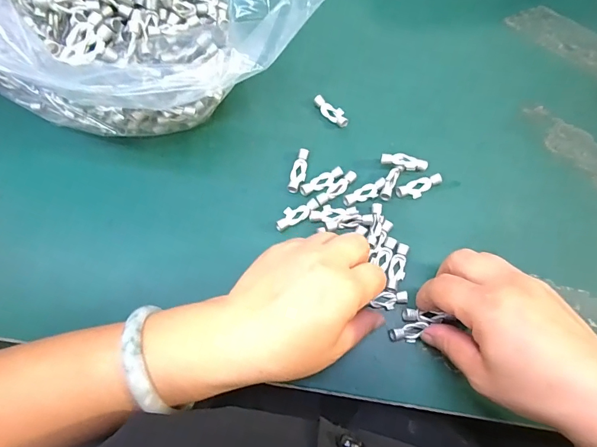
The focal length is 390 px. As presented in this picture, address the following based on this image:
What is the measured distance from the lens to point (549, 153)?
0.316 m

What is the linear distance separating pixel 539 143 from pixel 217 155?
27.3 cm

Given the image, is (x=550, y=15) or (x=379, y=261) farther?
(x=550, y=15)

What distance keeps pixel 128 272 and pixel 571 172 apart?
1.200 ft

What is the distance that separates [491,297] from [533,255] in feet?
0.382

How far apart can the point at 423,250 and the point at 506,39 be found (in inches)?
8.73

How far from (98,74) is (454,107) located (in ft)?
0.906

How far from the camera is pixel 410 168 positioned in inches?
12.20

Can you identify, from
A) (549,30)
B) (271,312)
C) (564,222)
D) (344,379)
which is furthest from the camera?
(549,30)

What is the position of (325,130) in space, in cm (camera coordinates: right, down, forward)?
(2.4, -8.0, 33.7)

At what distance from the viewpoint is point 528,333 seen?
0.647 ft

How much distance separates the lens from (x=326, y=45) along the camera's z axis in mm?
370

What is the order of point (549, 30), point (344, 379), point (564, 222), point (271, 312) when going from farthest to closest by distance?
point (549, 30), point (564, 222), point (344, 379), point (271, 312)

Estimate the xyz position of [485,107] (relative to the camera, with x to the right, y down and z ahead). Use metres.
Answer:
(0.164, -0.102, 0.332)

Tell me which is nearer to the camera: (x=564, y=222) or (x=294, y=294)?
(x=294, y=294)

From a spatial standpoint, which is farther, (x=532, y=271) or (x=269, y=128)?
(x=269, y=128)

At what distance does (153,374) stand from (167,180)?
170 millimetres

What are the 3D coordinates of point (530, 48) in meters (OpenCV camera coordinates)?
(0.213, -0.161, 0.347)

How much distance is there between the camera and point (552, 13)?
357 millimetres

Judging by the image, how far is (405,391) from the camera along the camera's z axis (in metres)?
0.270

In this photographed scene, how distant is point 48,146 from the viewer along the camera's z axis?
0.350 metres

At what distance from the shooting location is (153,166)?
0.336 m

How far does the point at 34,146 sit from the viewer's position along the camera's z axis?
0.353m
